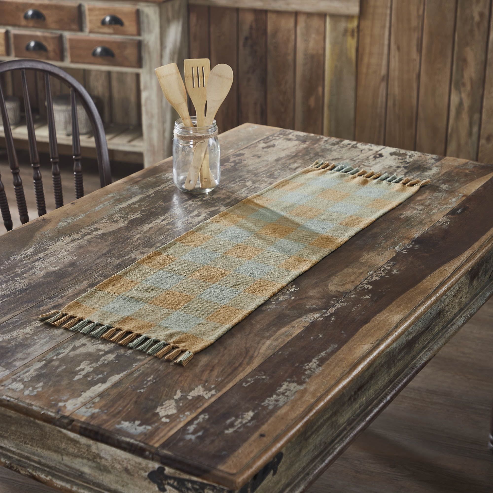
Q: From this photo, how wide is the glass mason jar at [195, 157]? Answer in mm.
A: Looks like 85 mm.
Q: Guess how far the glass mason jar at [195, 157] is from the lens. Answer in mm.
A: Looks like 1956 mm.
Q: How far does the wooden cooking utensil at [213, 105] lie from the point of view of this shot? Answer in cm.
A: It's 195.4 cm away.
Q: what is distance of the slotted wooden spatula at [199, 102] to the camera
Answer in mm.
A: About 1947 mm.
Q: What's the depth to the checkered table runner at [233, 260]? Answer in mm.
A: Estimated at 1742 mm.
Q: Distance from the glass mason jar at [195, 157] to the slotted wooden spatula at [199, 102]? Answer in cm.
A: About 9.9 cm.
